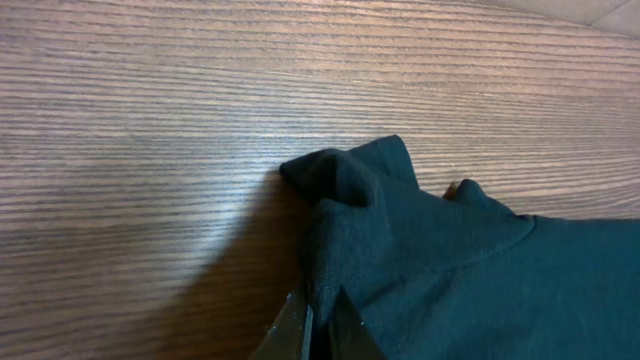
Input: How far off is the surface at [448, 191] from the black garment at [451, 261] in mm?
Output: 45
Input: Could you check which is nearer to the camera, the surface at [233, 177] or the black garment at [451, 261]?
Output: surface at [233, 177]
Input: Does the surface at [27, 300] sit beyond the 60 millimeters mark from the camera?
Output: Yep.
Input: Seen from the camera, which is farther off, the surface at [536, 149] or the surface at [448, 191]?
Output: surface at [536, 149]
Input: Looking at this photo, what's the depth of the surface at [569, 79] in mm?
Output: 284
